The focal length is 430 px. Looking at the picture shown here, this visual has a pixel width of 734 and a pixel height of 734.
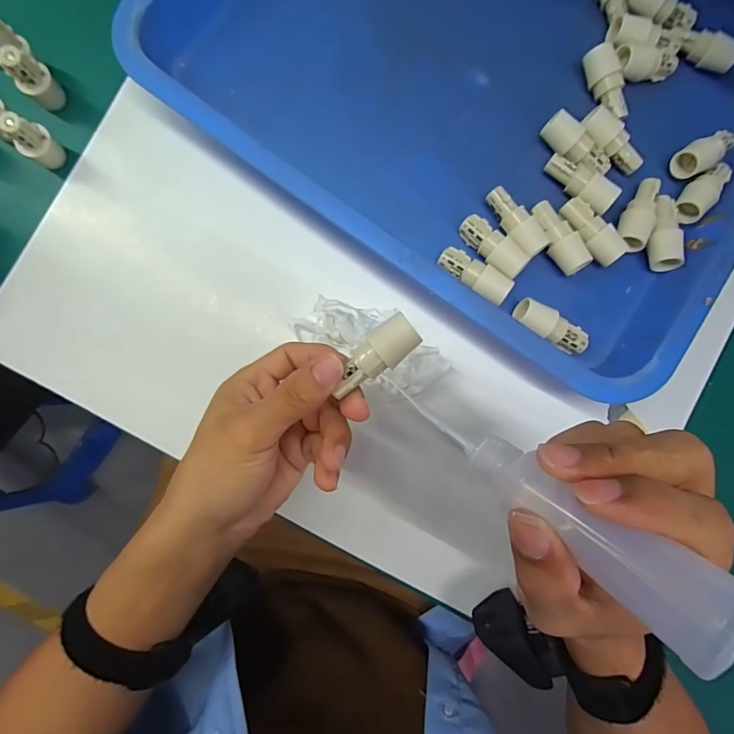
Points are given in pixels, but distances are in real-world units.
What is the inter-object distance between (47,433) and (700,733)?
1014 millimetres

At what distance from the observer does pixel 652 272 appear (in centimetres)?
31.7

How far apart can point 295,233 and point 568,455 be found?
24.6 centimetres

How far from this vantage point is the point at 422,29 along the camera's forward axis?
0.337 m

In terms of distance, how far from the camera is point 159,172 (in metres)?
0.320

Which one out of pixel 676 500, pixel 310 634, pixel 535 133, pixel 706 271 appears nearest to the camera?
pixel 676 500

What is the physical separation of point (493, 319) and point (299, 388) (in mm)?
136

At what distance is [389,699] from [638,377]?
290 mm

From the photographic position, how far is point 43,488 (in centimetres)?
89.2

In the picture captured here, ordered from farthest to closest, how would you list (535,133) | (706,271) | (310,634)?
(310,634)
(535,133)
(706,271)

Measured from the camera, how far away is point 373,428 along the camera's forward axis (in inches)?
12.54

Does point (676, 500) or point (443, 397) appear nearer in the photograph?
point (676, 500)

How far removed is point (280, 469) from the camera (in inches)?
9.57

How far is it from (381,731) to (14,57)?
518 millimetres

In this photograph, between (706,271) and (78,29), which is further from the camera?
(78,29)

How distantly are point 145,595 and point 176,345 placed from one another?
0.609ft

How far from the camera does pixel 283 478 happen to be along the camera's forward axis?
0.244m

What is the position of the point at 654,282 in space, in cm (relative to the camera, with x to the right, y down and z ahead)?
(21.5, -6.3, 31.8)

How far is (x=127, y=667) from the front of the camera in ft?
0.777

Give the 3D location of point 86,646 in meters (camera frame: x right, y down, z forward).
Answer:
(-0.151, 0.150, 0.228)

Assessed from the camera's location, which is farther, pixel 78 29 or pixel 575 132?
pixel 78 29

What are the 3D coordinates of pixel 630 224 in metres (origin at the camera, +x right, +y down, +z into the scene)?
(0.189, -0.102, 0.305)

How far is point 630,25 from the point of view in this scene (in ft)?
1.051
